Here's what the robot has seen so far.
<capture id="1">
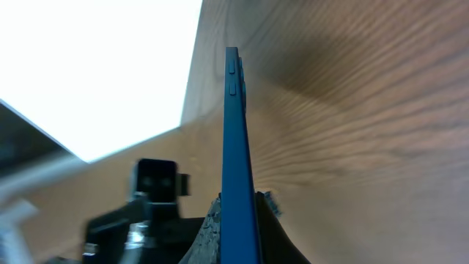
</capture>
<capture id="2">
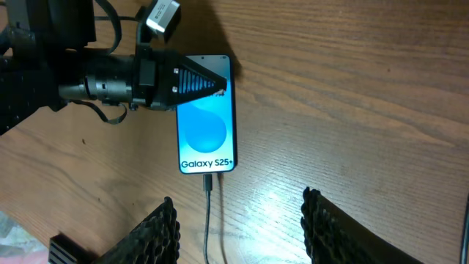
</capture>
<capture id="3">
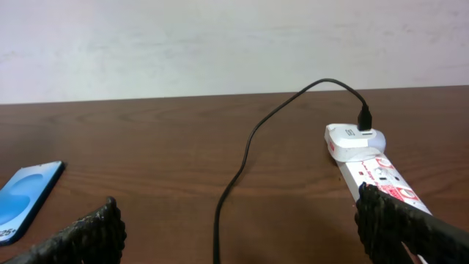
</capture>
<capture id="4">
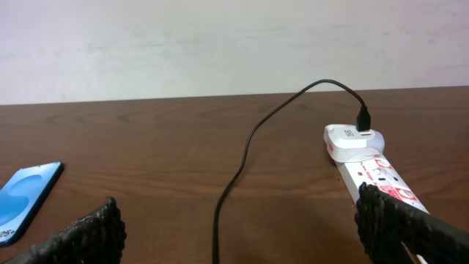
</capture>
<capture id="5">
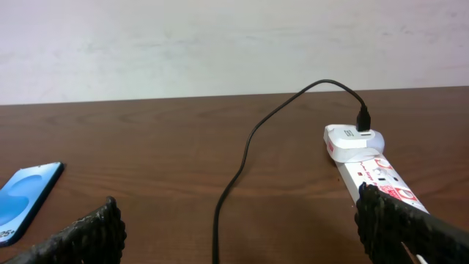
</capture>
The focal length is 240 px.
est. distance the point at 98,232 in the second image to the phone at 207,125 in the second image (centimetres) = 36.3
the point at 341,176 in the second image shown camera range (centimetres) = 27.0
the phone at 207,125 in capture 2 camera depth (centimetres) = 30.5
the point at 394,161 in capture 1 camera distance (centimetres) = 21.8
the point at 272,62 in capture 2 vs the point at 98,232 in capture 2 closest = point at 272,62 in capture 2
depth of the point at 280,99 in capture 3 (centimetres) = 57.3
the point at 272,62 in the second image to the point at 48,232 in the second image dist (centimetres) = 64.4
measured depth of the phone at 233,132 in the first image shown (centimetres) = 9.4
